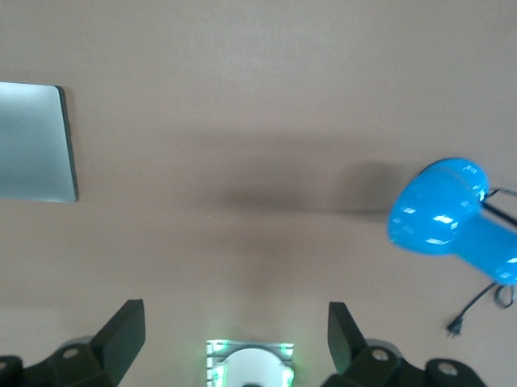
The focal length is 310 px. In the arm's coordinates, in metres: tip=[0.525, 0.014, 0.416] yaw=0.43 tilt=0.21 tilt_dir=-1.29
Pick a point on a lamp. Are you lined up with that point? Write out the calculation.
Lamp: at (439, 218)
Where the gripper would land: (259, 153)
Offset right in the picture ≈ 0.201 m
Offset up in the picture ≈ -0.024 m
Picture right, in the arm's axes = (cos(yaw), sin(yaw)) = (cos(0.43), sin(0.43)) = (0.909, 0.417)
Picture up, in the arm's axes = (-sin(yaw), cos(yaw)) = (-0.417, 0.909)
Move = offset right × picture right + offset up × picture up = 0.201 × (0.909, 0.417) + (-0.024) × (-0.417, 0.909) = (0.193, 0.062) m
Target = tip + move = (0.525, 0.014) + (0.193, 0.062) = (0.718, 0.076) m
Distance to move = √(0.193² + 0.062²) = 0.203 m
Lined up (within 0.02 m)? 0.203 ≥ 0.02, so no
